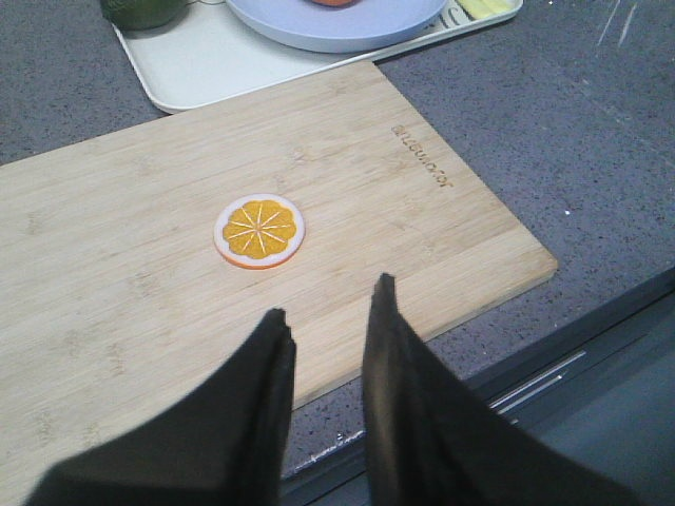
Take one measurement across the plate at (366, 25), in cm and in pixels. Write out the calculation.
True size ≈ 15.8 cm
Edges: (249, 26), (425, 26)
Apparent size = 425 - 249 = 176 px
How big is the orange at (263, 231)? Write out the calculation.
True size ≈ 5.7 cm
Edges: (214, 231), (304, 231)
Apparent size = 304 - 214 = 90 px
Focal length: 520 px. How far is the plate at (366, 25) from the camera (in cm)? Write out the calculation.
Distance = focal length · true size / apparent size = 520 · 15.8 / 176 = 46.7 cm
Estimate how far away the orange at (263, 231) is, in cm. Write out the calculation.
Distance = focal length · true size / apparent size = 520 · 5.7 / 90 = 32.9 cm
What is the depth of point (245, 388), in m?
0.084
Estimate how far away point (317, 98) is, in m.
0.415
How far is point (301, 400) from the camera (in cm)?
27.2
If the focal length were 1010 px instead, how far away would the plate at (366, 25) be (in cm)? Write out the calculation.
Distance = focal length · true size / apparent size = 1010 · 15.8 / 176 = 90.7 cm
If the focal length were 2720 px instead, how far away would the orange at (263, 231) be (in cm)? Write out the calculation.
Distance = focal length · true size / apparent size = 2720 · 5.7 / 90 = 172.3 cm
